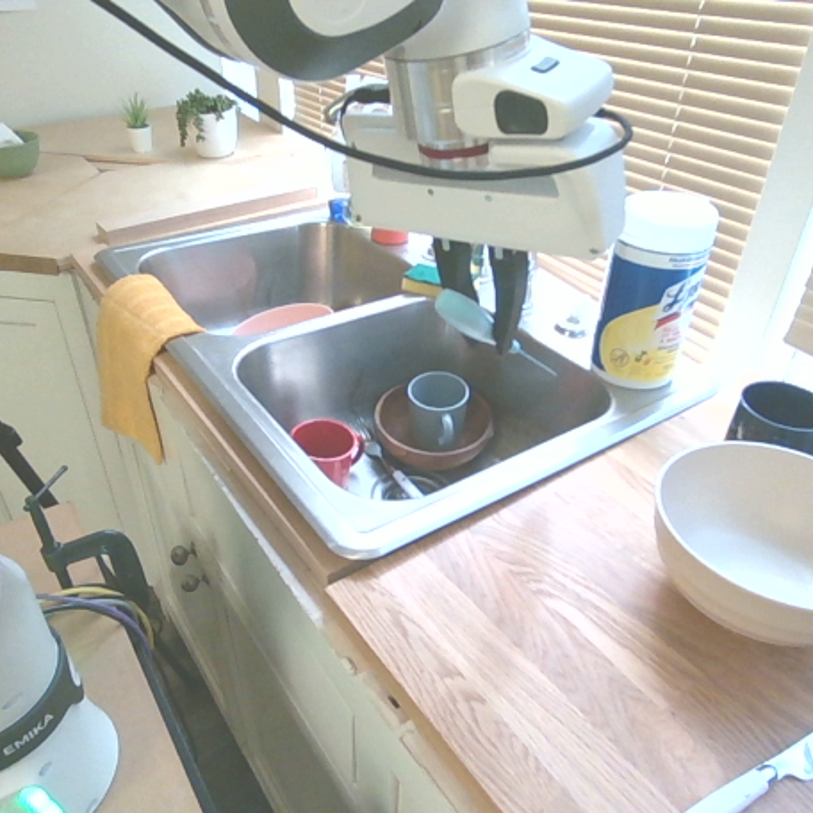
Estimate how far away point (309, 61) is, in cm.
35.1
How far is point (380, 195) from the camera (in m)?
0.52
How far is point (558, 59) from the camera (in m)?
0.40
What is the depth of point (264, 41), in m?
0.34
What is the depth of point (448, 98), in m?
0.41
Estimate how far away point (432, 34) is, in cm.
38.8
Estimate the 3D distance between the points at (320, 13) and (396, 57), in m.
0.09
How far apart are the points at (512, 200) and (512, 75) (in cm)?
7.8
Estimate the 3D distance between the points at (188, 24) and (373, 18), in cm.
14.2
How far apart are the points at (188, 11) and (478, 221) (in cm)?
21.5
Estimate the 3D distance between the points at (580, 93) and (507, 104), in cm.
4.0
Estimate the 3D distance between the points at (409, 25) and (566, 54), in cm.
10.7
